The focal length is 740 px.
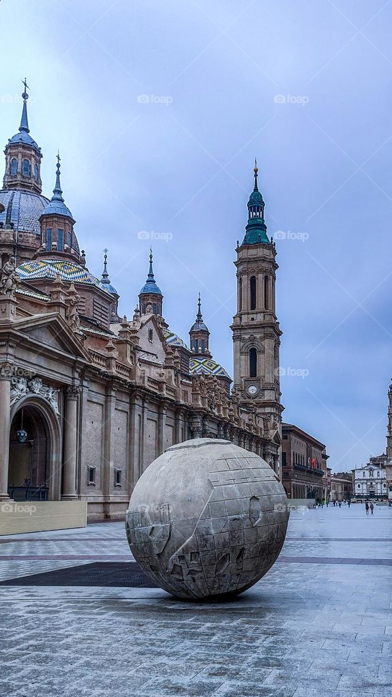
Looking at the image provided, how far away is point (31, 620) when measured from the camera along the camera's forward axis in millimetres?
9423

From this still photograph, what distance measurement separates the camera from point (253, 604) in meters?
10.4

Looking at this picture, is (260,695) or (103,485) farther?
(103,485)

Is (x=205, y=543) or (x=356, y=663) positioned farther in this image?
(x=205, y=543)

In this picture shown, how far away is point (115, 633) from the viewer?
849 centimetres

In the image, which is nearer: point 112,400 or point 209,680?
point 209,680

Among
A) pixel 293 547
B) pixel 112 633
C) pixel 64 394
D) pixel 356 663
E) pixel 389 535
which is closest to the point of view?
pixel 356 663

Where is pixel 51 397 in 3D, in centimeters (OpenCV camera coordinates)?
(-667, 228, 3422)

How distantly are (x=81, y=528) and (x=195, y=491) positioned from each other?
24680mm

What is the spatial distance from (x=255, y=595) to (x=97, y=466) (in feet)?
97.2

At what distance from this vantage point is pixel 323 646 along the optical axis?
784 cm

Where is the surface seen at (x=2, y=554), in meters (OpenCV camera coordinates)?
(-4.97, 5.29, 19.14)

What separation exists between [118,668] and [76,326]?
30.6 metres

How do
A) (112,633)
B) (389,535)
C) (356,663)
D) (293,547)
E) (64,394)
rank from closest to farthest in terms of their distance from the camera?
(356,663) → (112,633) → (293,547) → (389,535) → (64,394)

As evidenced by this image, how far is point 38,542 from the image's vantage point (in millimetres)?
23566

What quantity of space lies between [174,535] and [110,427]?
31.8m

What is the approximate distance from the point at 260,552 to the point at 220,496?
0.98 m

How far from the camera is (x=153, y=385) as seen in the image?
162ft

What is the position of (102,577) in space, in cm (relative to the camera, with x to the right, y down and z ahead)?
(-171, 419, 1363)

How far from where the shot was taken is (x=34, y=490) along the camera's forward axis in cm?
3384

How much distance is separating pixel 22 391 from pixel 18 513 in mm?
5761

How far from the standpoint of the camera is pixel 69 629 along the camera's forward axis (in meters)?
8.72

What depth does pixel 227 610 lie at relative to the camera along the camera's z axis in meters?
9.97
